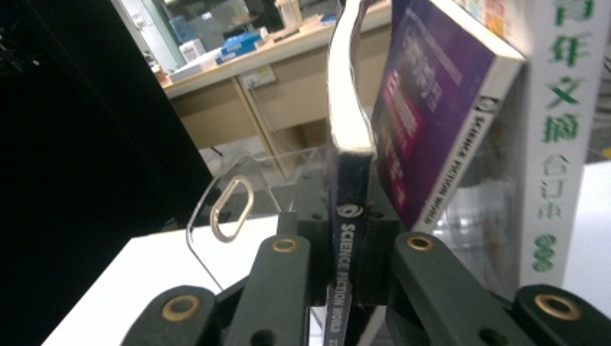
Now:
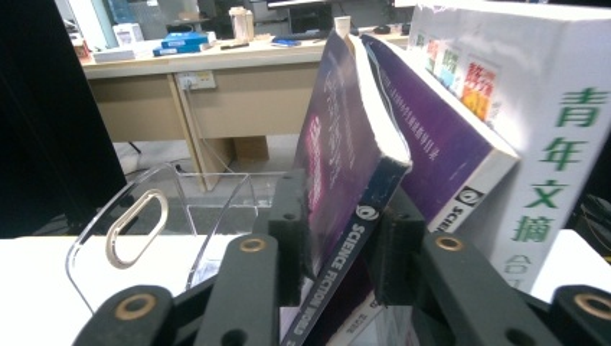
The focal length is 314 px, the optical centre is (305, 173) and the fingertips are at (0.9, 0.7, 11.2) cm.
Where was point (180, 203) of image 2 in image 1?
[262, 185]
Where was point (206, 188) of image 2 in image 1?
[284, 176]
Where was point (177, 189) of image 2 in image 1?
[258, 175]
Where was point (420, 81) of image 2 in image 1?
[446, 18]
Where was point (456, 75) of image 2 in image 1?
[478, 5]
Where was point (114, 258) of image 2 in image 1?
[219, 234]
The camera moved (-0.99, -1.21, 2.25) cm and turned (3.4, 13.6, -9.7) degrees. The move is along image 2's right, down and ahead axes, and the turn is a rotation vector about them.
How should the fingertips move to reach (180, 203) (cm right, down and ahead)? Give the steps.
In image 1: (262, 185)
Lens distortion: small, but the shift is too small to rely on once the turn is undone
Depth ~ 33.7 cm
Right of the camera = (x - centre x) * depth / focal length = (180 - 305) * 33.7 / 314 = -13.4 cm
Down from the camera = (y - centre y) * depth / focal length = (203 - 173) * 33.7 / 314 = 3.2 cm
Offset = (right, down, depth) - fingertips = (-13.4, 3.2, 33.7) - (0.9, 0.7, 11.2) = (-14.3, 2.5, 22.5) cm
If I closed now, would that point be between the fingertips? no
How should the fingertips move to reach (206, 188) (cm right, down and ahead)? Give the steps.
In image 1: (284, 176)
Lens distortion: small
With the camera's turn undone = (284, 176) rotated by (-3.4, -13.6, 9.7) degrees = (205, 185)
Parallax in y = 185 - 188 = -3 px, too small to triangulate
Depth ~ 32.5 cm
Right of the camera = (x - centre x) * depth / focal length = (206 - 305) * 32.5 / 314 = -10.2 cm
Down from the camera = (y - centre y) * depth / focal length = (188 - 173) * 32.5 / 314 = 1.6 cm
Offset = (right, down, depth) - fingertips = (-10.2, 1.6, 32.5) - (0.9, 0.7, 11.2) = (-11.1, 0.9, 21.3) cm
If I closed now, would that point be between the fingertips? no
